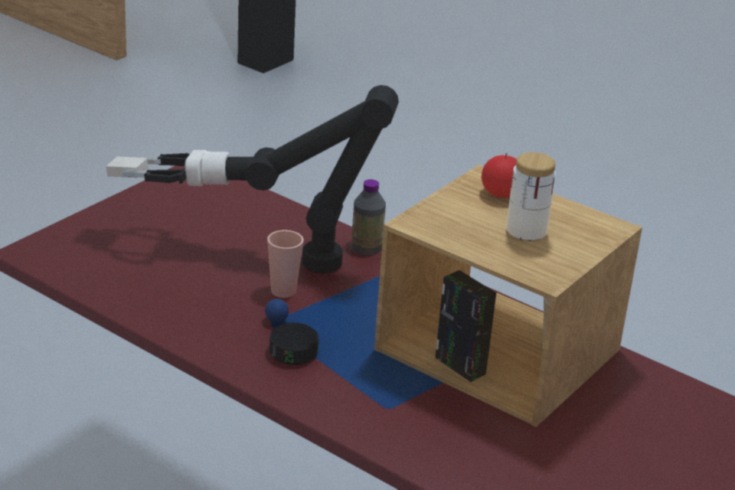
the ball at 276,311 distance to camera (feet): 8.2
the can at 294,343 ↔ the ball at 276,311 distance (feet): 0.3
the box at 465,325 distance to camera (feet): 7.7
the can at 294,343 distance from viewpoint (feet): 7.9
measured depth of the cup at 284,262 (feet): 8.4
